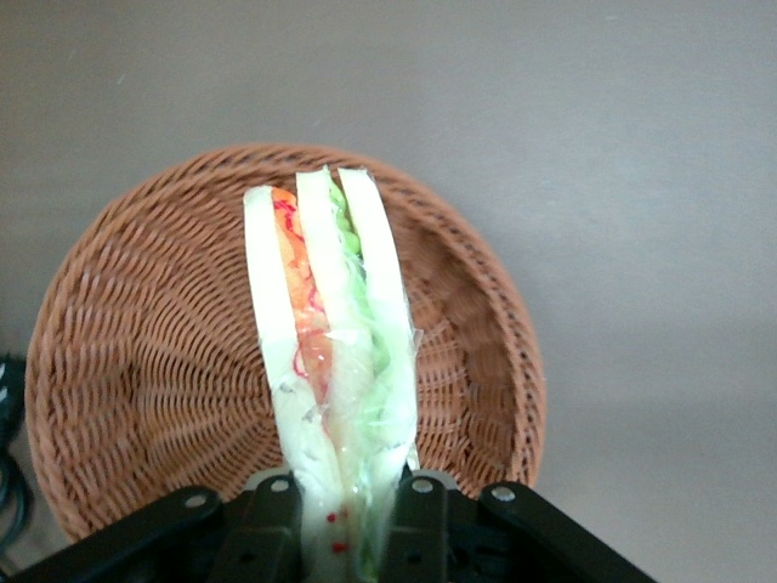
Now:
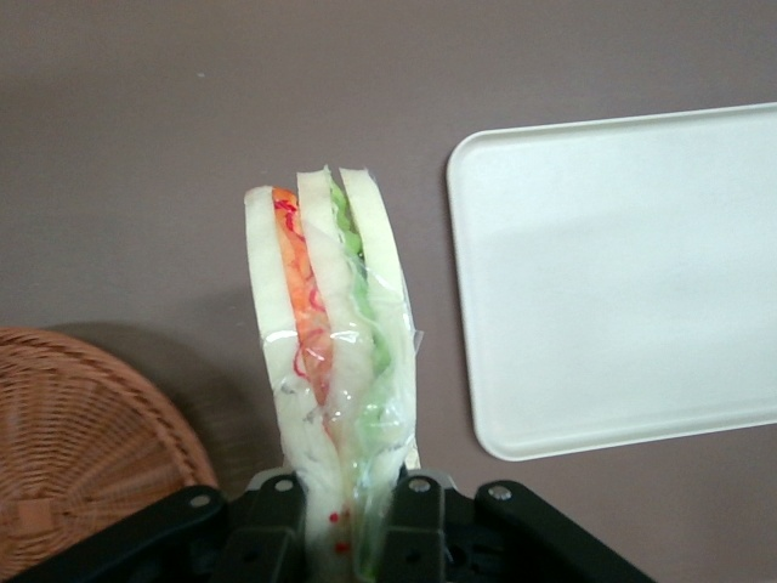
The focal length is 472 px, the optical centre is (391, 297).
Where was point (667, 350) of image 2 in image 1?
out of view
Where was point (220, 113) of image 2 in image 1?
out of view
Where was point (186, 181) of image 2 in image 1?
[512, 16]
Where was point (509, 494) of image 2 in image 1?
on the gripper
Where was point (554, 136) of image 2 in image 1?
out of view
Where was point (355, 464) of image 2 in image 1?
moved
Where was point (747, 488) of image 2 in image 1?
out of view
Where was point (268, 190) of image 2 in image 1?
moved
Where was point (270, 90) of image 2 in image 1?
out of view
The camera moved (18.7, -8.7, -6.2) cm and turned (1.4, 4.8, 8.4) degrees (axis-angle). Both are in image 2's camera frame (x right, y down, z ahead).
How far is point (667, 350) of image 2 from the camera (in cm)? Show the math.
Match in image 1: out of view, so can't triangulate
Depth by eye ≈ 39.3 cm
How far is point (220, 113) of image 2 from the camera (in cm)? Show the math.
Match in image 1: out of view, so can't triangulate
Depth by eye ≈ 36.9 cm
